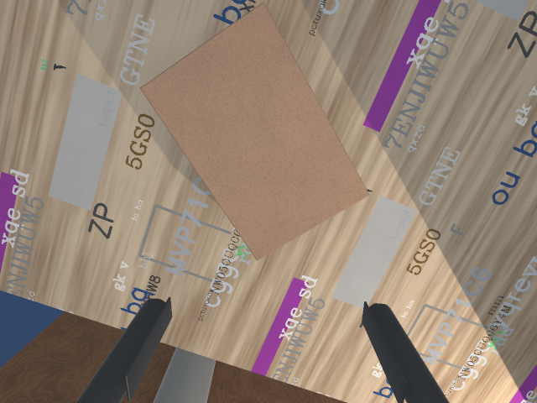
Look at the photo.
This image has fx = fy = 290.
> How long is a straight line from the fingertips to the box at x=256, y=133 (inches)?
5.2
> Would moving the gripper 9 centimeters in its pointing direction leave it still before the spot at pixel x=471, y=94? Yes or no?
Yes
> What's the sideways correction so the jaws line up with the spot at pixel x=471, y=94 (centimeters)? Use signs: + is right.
+17.8
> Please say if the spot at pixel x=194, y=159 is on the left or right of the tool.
left
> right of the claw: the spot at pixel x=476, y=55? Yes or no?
Yes
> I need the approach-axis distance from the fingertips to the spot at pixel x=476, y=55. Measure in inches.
6.9
